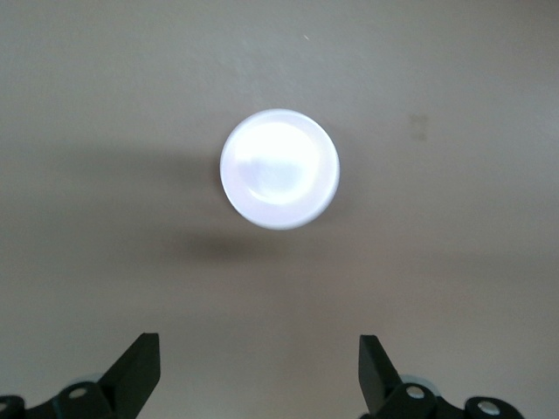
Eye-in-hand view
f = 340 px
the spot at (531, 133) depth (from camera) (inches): 16.1
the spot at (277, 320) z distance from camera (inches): 17.6
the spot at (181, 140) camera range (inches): 14.4
